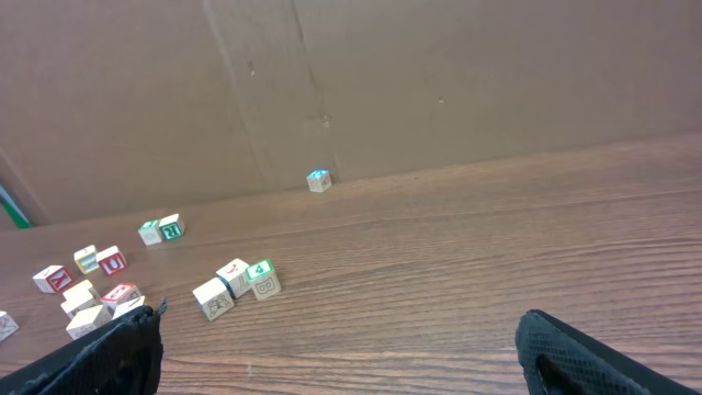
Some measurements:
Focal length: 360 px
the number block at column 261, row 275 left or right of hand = Left
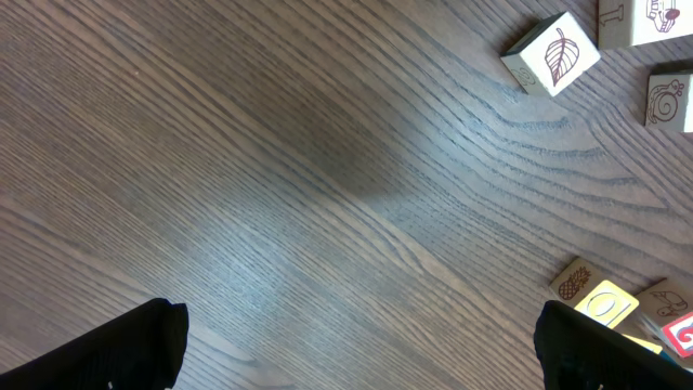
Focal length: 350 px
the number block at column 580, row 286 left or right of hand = Right
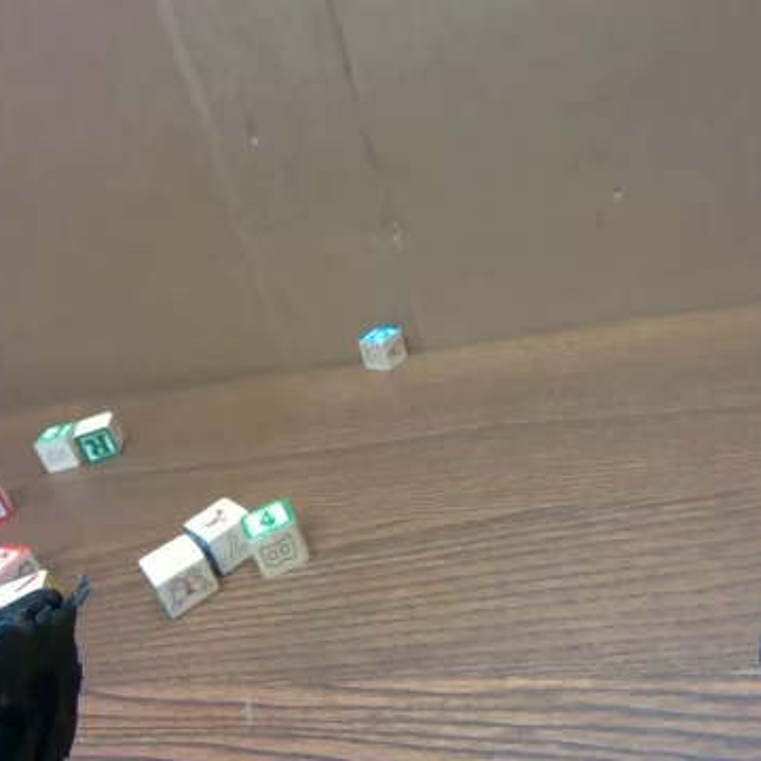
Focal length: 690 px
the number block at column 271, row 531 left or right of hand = Left
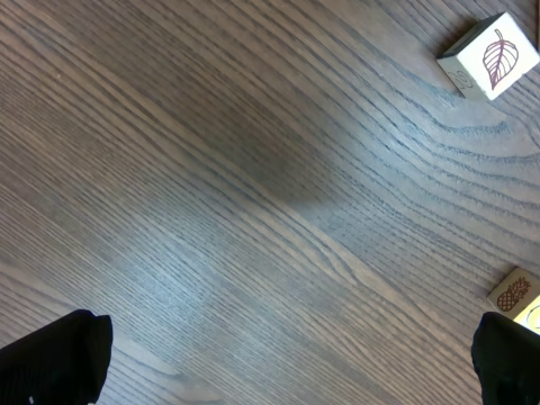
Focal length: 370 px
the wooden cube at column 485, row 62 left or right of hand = Right
